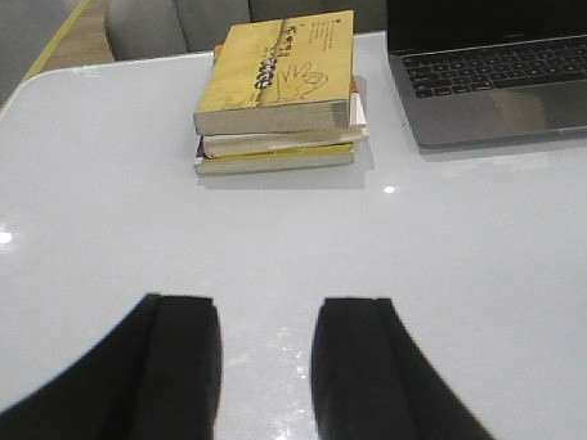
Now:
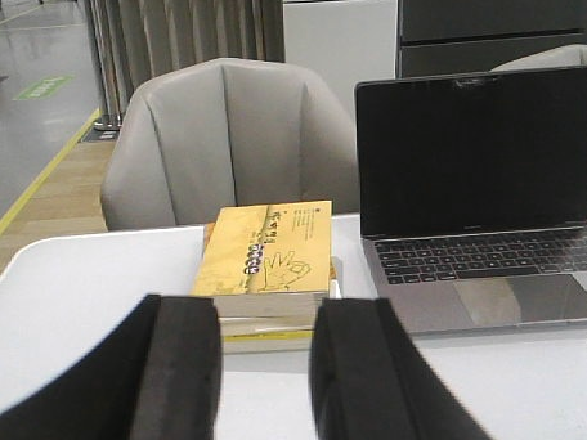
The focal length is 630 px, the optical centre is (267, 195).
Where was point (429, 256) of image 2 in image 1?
[463, 68]
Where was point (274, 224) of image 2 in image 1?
[290, 38]
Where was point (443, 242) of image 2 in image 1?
[479, 53]
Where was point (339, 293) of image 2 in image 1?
[361, 108]
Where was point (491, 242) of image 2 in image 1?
[534, 50]
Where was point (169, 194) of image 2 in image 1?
[178, 22]
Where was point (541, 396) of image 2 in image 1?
[582, 201]
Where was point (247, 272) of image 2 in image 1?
[259, 86]
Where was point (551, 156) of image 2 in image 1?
out of view
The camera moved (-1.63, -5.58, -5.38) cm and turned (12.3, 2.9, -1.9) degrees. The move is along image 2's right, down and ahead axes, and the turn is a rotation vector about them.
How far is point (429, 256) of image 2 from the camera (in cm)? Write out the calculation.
Match in image 1: (463, 68)
Lens distortion: small
Without the rotation = (463, 68) rotated by (-12.3, -2.9, 1.9) degrees = (427, 212)
Parallax in y = 212 - 256 = -44 px
Pixels from centre = 212 - 195 = 17 px
Depth = (focal length × move down - pixels from centre × move ahead) / parallax = (630 × (-5.58) - 17 × (-5.38)) / (-44) = (-3515.4 - (-91.46)) / (-44) = -3423.94 / (-44) = 77.8 cm
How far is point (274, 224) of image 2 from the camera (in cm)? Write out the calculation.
Match in image 1: (290, 38)
Lens distortion: small
Without the rotation = (290, 38) rotated by (-12.3, -2.9, 1.9) degrees = (261, 177)
Parallax in y = 177 - 224 = -47 px
Pixels from centre = 177 - 195 = -18 px
Depth = (focal length × move down - pixels from centre × move ahead) / parallax = (630 × (-5.58) - (-18) × (-5.38)) / (-47) = (-3515.4 - 96.84) / (-47) = -3612.24 / (-47) = 76.9 cm
